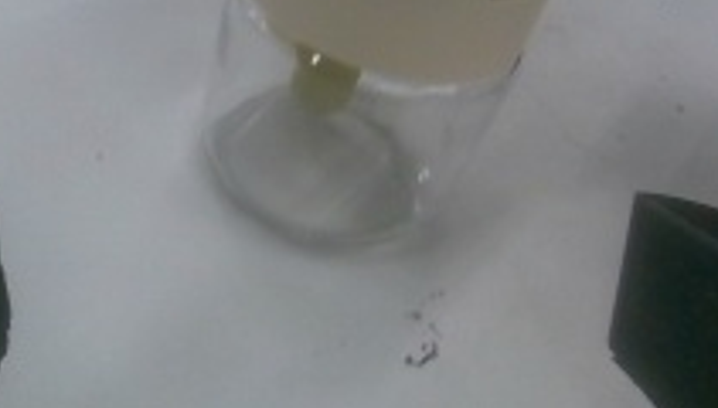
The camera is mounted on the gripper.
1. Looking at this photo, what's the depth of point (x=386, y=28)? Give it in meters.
0.170 m
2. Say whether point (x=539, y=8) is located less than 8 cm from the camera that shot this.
nope
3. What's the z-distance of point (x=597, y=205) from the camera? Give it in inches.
11.4 in
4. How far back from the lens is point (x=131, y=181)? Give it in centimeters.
22.5 cm
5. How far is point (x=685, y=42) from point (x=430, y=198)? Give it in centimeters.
23.2 cm
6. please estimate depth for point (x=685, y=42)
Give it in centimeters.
40.1 cm
